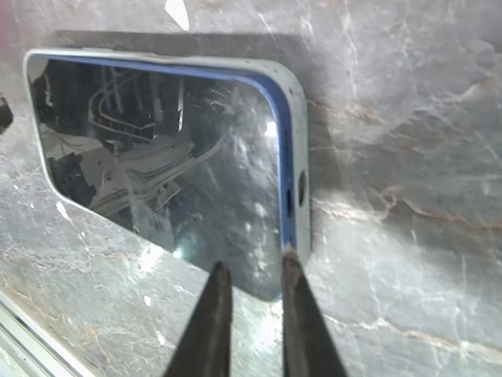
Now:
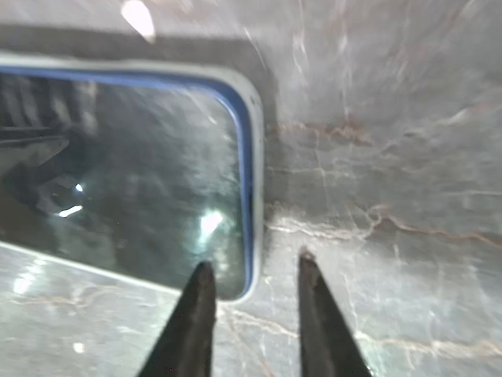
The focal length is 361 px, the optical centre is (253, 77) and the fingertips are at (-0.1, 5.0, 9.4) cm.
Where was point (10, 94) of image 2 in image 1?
[104, 83]
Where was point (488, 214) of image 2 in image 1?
out of view
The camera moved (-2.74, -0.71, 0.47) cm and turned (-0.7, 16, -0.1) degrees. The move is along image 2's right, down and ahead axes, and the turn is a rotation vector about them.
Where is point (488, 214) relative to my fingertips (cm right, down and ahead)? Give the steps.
In image 1: out of view, so can't triangulate
Estimated depth: about 9.8 cm
Right of the camera: about 6.4 cm
Down from the camera: about 3.5 cm
Offset = (right, down, depth) - fingertips = (6.4, 3.5, 9.8) - (-0.1, 5.0, 9.4) = (6.5, -1.5, 0.4) cm
If I closed now, would that point be between the fingertips? no
